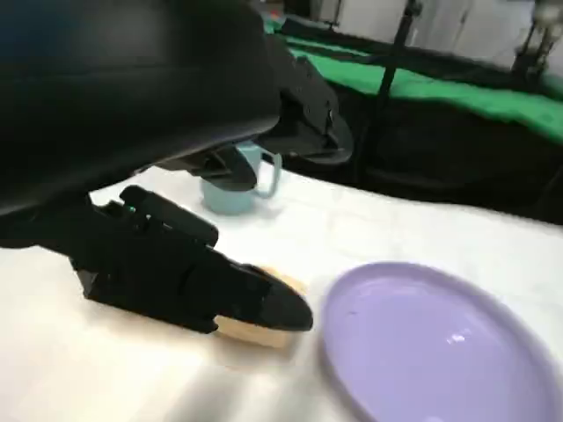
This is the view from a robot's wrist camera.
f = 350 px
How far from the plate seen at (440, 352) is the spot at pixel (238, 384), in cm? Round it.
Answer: 18 centimeters
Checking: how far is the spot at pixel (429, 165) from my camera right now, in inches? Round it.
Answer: 34 inches
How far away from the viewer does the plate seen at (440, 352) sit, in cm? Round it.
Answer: 31 centimeters
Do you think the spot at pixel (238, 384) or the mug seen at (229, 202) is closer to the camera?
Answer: The spot at pixel (238, 384)
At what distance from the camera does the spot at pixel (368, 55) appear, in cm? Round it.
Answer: 109 centimeters
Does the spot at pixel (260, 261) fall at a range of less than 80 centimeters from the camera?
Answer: Yes
